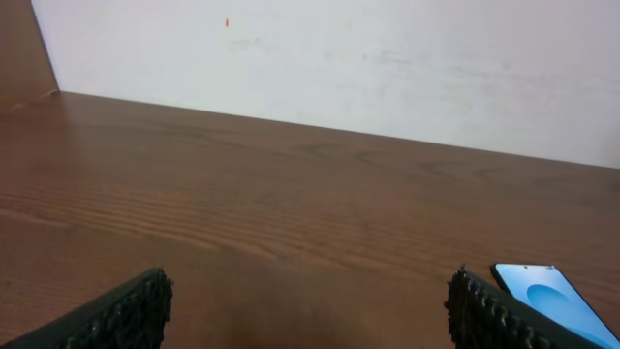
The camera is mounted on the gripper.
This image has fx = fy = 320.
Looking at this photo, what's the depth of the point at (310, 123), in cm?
I'd say 61.6 cm.
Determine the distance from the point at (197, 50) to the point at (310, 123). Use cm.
It comes to 24.3 cm.
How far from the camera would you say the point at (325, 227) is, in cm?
It's about 36.8 cm away.
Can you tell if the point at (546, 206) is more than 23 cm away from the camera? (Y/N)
Y
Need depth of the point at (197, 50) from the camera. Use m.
0.562 m or so.
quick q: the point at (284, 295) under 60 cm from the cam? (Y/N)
Y
